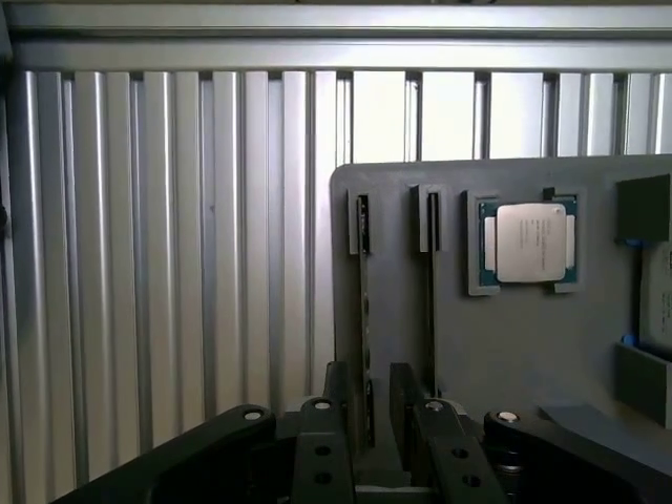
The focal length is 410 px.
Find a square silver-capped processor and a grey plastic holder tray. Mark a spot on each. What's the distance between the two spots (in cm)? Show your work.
Square silver-capped processor: pixel (530, 228), depth ≈ 22.0 cm
Grey plastic holder tray: pixel (526, 347), depth ≈ 23.8 cm
Difference in the image plane ≈ 6.8 cm
Depth difference = 23.8 - 22.0 = 1.8 cm
Total distance = √(difference in the image plane² + depth difference²) = √(6.8² + 1.8²) = 7.0 cm
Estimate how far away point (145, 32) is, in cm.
23.8
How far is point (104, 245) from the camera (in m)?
0.248
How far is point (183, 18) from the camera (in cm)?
23.5
